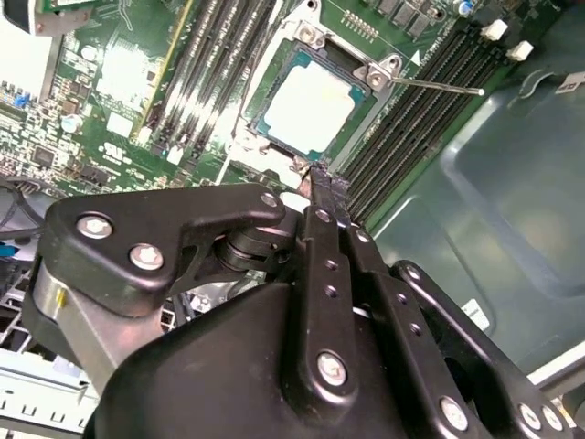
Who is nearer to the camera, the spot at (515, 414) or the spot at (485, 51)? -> The spot at (515, 414), it seems.
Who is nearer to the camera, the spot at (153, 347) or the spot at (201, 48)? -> The spot at (153, 347), it seems.
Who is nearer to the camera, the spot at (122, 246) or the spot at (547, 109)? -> The spot at (122, 246), it seems.
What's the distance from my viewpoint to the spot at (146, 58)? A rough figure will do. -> Depth: 8 inches.
